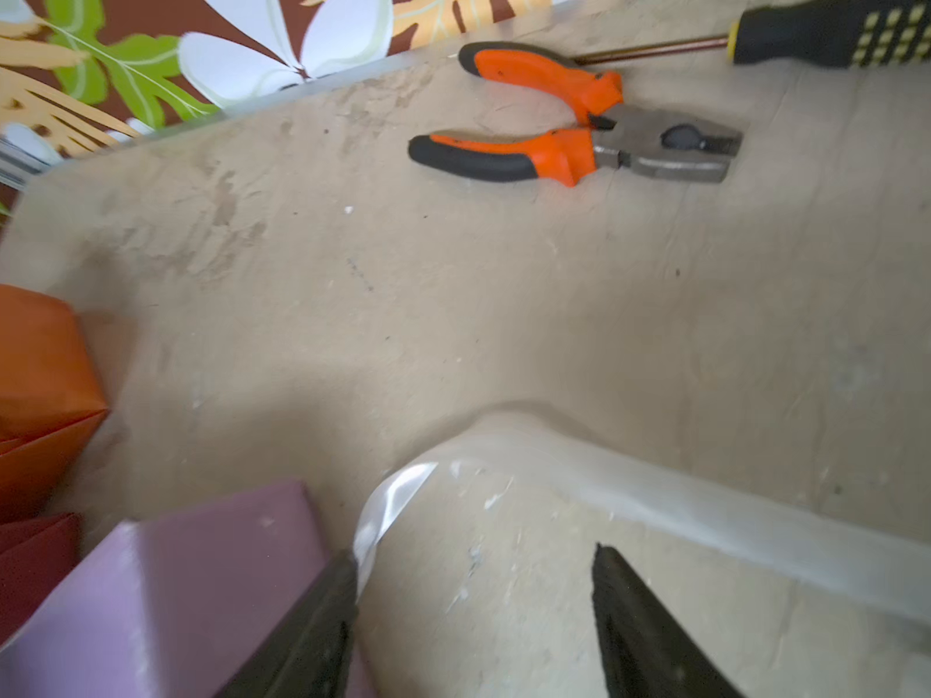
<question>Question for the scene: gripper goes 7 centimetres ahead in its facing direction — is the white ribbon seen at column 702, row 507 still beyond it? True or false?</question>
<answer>false</answer>
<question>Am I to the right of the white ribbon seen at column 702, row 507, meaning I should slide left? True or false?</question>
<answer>false</answer>
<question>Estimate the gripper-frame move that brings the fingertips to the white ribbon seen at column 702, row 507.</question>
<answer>8.1 centimetres to the right, 2.3 centimetres down and 4.0 centimetres forward</answer>
